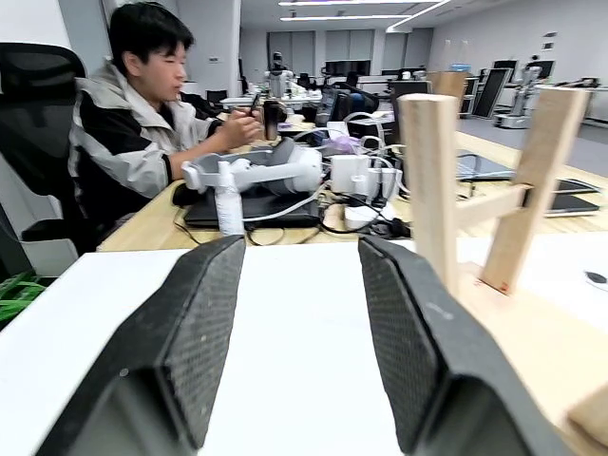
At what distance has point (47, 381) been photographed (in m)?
0.264

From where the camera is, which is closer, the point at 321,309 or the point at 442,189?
the point at 442,189

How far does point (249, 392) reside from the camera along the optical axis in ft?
0.834

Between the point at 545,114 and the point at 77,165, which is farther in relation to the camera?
the point at 77,165

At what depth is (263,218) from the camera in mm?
536

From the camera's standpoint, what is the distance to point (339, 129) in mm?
1079

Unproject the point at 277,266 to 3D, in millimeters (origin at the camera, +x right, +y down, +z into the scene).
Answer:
(-36, 45, 424)

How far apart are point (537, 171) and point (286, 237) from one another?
14.08 inches

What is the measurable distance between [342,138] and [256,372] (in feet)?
3.088

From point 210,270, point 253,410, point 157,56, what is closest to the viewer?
point 210,270

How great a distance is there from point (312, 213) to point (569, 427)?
434 millimetres

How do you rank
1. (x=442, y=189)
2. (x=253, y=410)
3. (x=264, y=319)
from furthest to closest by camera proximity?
(x=264, y=319), (x=253, y=410), (x=442, y=189)

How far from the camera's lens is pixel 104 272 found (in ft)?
1.373

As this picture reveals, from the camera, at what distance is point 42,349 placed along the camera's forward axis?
295 mm

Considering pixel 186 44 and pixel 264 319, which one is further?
pixel 186 44

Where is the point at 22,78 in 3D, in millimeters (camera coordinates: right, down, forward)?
(-913, -513, 915)

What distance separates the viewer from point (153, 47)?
2.666 feet

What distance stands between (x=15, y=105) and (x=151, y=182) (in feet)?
1.942

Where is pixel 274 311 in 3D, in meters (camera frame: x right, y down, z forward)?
(-0.034, 0.090, 0.343)

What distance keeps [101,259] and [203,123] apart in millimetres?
832

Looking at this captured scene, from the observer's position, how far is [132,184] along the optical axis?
792 millimetres

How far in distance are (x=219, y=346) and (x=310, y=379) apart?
217 mm

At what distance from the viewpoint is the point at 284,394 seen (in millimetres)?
252
